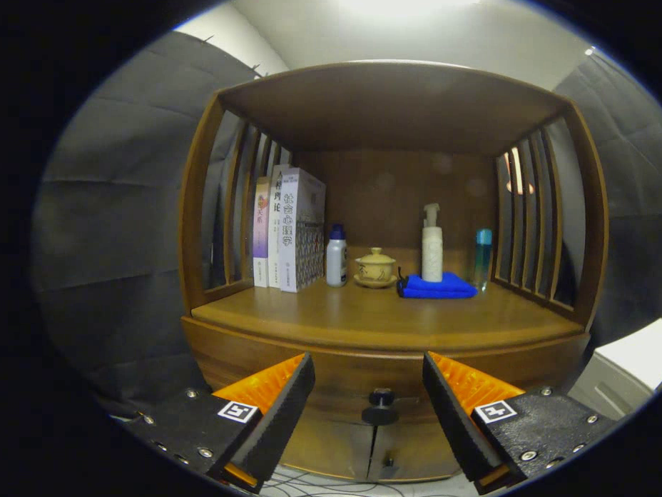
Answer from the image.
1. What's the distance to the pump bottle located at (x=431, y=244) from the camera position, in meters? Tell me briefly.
The pump bottle located at (x=431, y=244) sits 0.437m from the camera.
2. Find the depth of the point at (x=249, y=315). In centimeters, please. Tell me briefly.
The point at (x=249, y=315) sits 29.0cm from the camera.
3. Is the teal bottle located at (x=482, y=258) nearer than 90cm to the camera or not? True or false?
true
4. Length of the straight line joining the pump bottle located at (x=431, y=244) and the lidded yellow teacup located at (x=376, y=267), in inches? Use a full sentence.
As the crow flies, the pump bottle located at (x=431, y=244) to the lidded yellow teacup located at (x=376, y=267) is 5.0in.
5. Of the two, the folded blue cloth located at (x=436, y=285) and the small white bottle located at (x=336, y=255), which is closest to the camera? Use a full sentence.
Between the small white bottle located at (x=336, y=255) and the folded blue cloth located at (x=436, y=285), the nearer to the camera turns out to be the folded blue cloth.
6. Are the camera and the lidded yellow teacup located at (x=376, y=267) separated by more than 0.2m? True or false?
true
